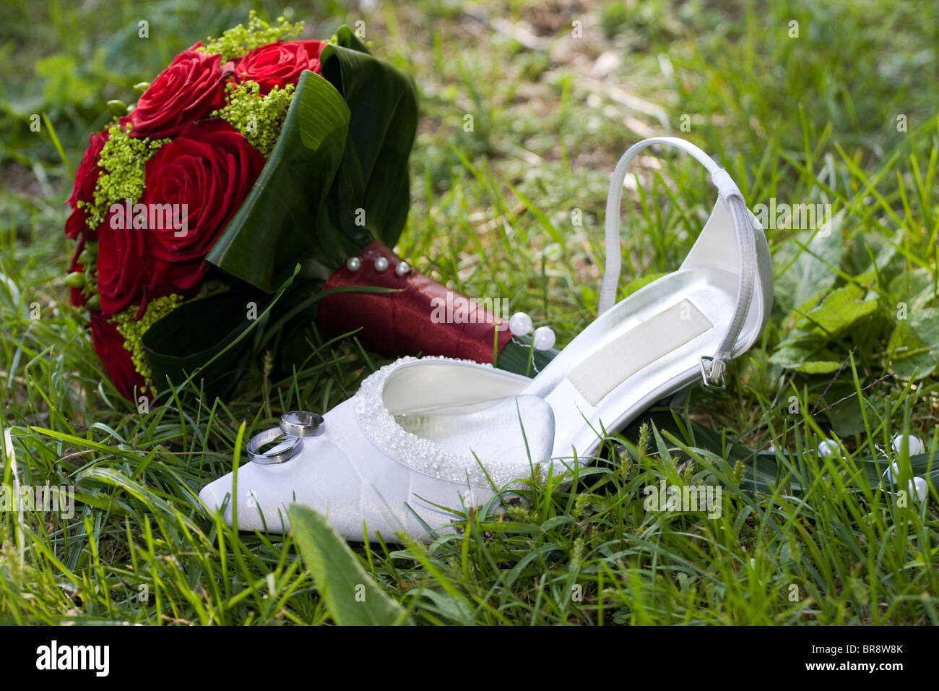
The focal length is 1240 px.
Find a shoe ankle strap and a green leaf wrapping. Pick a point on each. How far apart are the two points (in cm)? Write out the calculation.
Shoe ankle strap: at (742, 247), depth ≈ 48.2 cm
Green leaf wrapping: at (301, 209), depth ≈ 52.5 cm
Difference in the image plane ≈ 17.9 cm
Depth difference = 52.5 - 48.2 = 4.3 cm
Straight-line distance = √(difference in the image plane² + depth difference²) = √(17.9² + 4.3²) = 18.4 cm
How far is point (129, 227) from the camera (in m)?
0.520
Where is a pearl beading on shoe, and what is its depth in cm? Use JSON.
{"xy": [417, 444], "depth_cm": 49.1}
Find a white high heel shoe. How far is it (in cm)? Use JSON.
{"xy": [504, 410], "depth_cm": 53.9}
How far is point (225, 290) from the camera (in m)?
0.536
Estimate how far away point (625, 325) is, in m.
0.553
